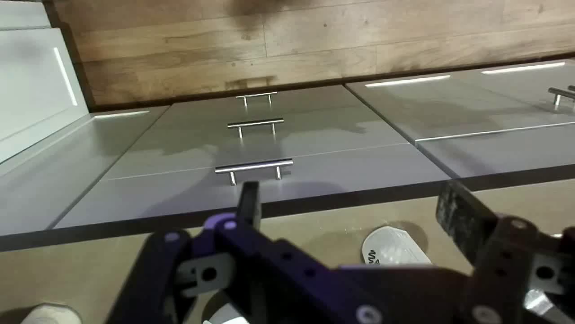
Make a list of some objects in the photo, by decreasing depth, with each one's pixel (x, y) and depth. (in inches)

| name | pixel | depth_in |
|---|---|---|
| white drawer cabinet | [41, 94] | 37.4 |
| white drawer cabinet | [528, 83] | 36.5 |
| white drawer cabinet | [454, 103] | 32.7 |
| white drawer cabinet | [327, 119] | 32.0 |
| white drawer cabinet | [39, 185] | 24.4 |
| white drawer cabinet | [467, 156] | 21.4 |
| white drawer cabinet | [391, 165] | 21.4 |

